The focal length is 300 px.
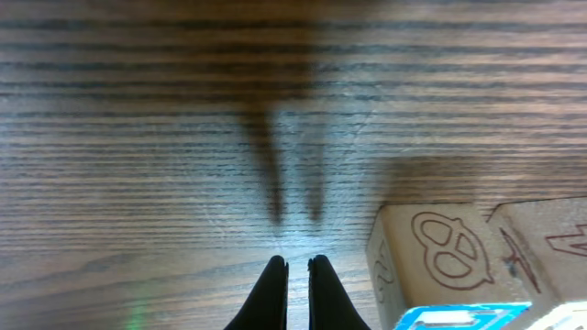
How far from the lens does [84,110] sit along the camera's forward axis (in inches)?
2.53

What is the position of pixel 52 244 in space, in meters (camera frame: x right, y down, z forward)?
(-0.083, 0.027, 0.101)

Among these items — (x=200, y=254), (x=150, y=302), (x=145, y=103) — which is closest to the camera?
(x=145, y=103)

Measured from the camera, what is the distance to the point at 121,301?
13.5cm

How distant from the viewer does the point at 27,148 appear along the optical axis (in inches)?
2.81

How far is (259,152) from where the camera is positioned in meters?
0.074

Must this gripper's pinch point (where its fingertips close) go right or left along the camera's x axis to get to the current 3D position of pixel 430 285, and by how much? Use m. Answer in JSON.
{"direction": "right", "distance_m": 0.034}

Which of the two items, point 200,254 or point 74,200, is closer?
point 74,200

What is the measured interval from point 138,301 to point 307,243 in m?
0.089

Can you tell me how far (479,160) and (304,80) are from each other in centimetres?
5.3

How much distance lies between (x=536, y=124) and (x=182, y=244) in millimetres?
108

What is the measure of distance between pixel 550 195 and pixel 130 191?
12.4 cm

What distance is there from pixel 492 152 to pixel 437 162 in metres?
0.014

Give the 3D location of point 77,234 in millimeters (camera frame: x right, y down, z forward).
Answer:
(-72, 23, 97)

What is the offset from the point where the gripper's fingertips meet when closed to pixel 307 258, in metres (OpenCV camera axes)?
(0.006, 0.001, 0.016)

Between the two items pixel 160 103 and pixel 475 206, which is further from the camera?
pixel 475 206

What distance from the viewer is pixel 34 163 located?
0.245ft

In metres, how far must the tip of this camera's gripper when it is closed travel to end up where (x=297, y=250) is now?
0.013

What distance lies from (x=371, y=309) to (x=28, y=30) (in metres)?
0.161

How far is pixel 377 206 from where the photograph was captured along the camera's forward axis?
0.298 feet

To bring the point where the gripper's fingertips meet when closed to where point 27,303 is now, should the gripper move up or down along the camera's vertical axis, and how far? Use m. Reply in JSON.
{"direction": "down", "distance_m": 0.029}

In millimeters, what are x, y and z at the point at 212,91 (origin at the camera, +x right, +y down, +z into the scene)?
(-17, -16, 62)

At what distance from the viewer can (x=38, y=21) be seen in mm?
52

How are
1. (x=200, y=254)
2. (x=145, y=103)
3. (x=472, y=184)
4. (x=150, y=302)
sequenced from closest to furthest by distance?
(x=145, y=103) < (x=472, y=184) < (x=200, y=254) < (x=150, y=302)

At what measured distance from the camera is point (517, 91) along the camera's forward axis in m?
0.064

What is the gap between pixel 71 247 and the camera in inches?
4.05
